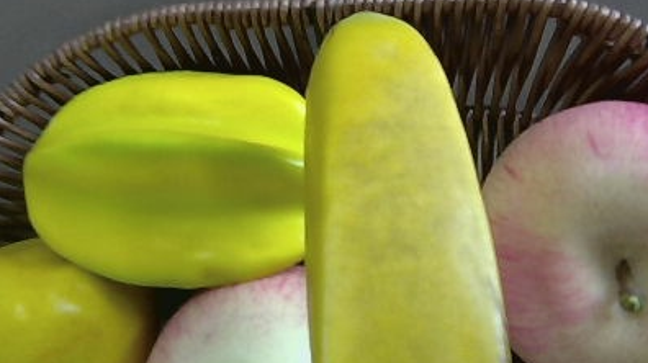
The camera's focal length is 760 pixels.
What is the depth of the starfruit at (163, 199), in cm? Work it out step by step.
Real size ≈ 6.6 cm
Edges: (163, 72), (163, 285)
Size in pixels = 285 - 72 = 213 px
Distance = focal length × real size / size in pixels = 760 × 6.6 / 213 = 23.5 cm
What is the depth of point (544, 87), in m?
0.26
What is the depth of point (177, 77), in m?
0.24
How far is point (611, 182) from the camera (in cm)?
19.3
